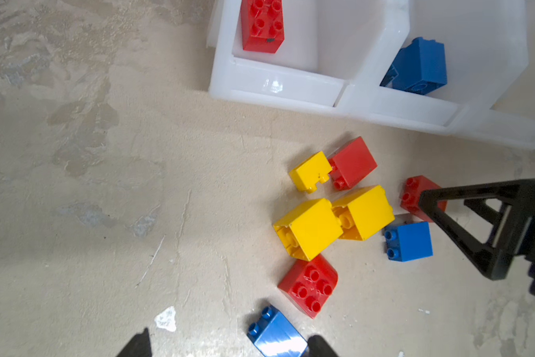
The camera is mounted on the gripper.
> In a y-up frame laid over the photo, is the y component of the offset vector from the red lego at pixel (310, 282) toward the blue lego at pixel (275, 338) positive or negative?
Negative
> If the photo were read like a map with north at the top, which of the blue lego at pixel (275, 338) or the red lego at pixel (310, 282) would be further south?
The blue lego
